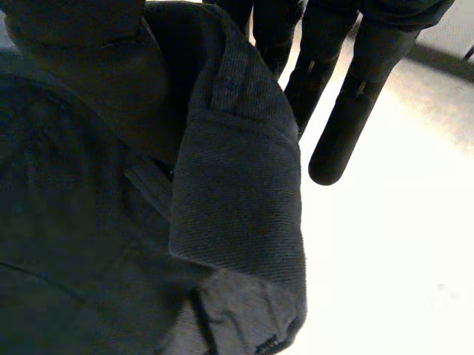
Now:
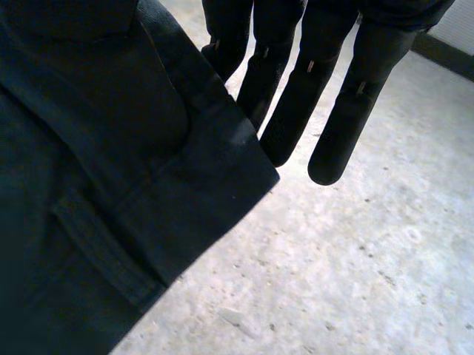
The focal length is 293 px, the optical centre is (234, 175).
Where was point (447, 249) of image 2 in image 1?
out of view
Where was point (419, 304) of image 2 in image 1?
out of view
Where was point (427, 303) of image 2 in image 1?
out of view
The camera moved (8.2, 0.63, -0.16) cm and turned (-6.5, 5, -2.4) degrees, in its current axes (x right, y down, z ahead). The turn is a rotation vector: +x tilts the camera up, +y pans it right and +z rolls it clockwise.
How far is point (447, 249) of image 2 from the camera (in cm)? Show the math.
Match in image 1: out of view, so can't triangulate
Estimated depth ≈ 66.1 cm
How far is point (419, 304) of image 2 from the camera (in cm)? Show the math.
Match in image 1: out of view, so can't triangulate
Estimated depth ≈ 57.7 cm
